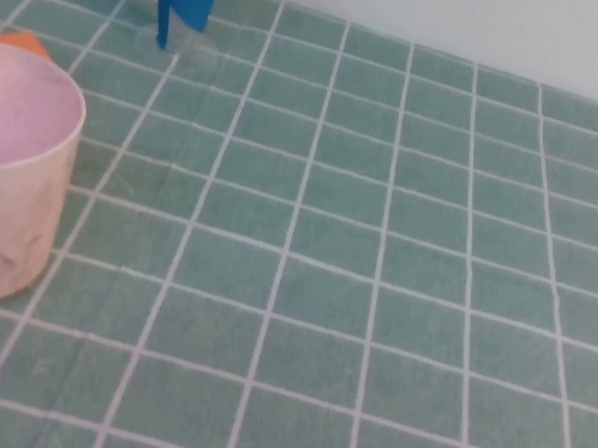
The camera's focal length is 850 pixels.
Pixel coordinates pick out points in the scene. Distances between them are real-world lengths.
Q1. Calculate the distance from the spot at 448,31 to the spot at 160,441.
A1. Going straight from the spot at 448,31 to the spot at 160,441 covers 39 cm.

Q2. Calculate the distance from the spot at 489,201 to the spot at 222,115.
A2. Going straight from the spot at 489,201 to the spot at 222,115 covers 17 cm.

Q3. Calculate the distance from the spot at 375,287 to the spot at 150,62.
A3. Going straight from the spot at 375,287 to the spot at 150,62 covers 20 cm.

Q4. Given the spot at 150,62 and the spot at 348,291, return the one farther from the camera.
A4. Between the spot at 348,291 and the spot at 150,62, the one that lies farther from the camera is the spot at 150,62.

